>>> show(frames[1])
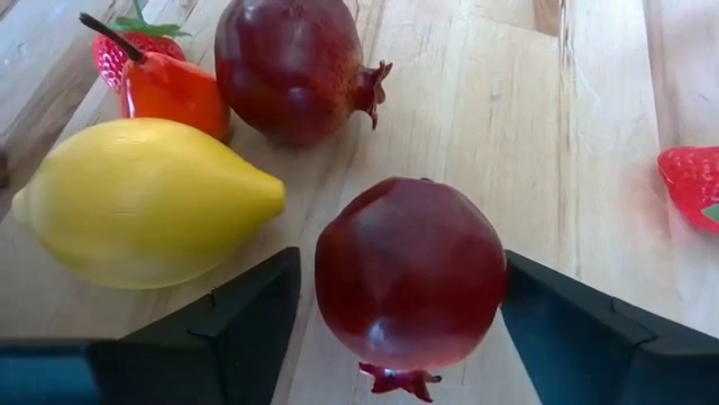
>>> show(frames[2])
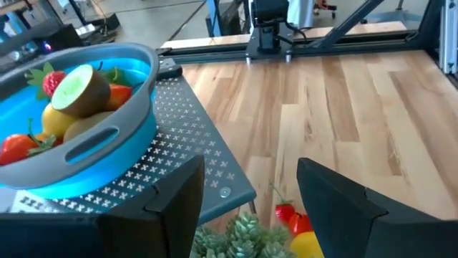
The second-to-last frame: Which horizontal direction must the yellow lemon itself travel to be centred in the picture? Right
